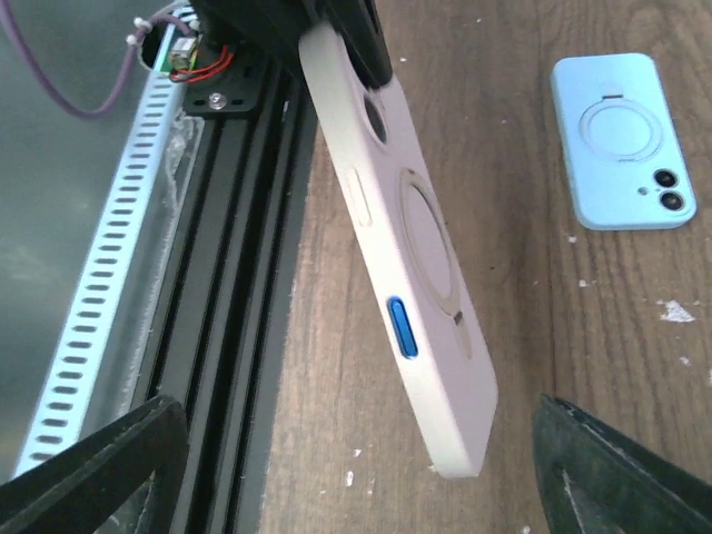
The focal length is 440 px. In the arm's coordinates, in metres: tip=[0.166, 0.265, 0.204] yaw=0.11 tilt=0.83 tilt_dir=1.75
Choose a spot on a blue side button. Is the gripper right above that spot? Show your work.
Blue side button: pixel (396, 308)
Going straight down, the gripper lands at: (383, 438)
Gap right in the picture: about 0.009 m
Gap up in the picture: about 0.033 m
Picture right, in the arm's axes = (cos(yaw), sin(yaw)) = (cos(0.11), sin(0.11)) = (0.994, 0.110)
Picture up, in the arm's axes = (-sin(yaw), cos(yaw)) = (-0.110, 0.994)
Move = gap right * picture right + gap up * picture up = 0.009 * (0.994, 0.110) + 0.033 * (-0.110, 0.994) = (0.005, 0.034) m
Goal = tip + move = (0.166, 0.265) + (0.005, 0.034) = (0.171, 0.299) m
Length of the move = sqrt(0.005^2 + 0.034^2) = 0.034 m
Lined up (within 0.02 m)? 0.034 >= 0.02, so no
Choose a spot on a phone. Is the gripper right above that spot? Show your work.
Phone: pixel (629, 178)
Going straight down, the gripper lands at: (383, 438)
Gap right in the picture: about 0.178 m
Gap up in the picture: about 0.171 m
Picture right, in the arm's axes = (cos(yaw), sin(yaw)) = (cos(0.11), sin(0.11)) = (0.994, 0.110)
Picture up, in the arm's axes = (-sin(yaw), cos(yaw)) = (-0.110, 0.994)
Move = gap right * picture right + gap up * picture up = 0.178 * (0.994, 0.110) + 0.171 * (-0.110, 0.994) = (0.158, 0.190) m
Goal = tip + move = (0.166, 0.265) + (0.158, 0.190) = (0.324, 0.455) m
Length of the move = sqrt(0.158^2 + 0.190^2) = 0.247 m
Lined up (within 0.02 m)? 0.247 >= 0.02, so no
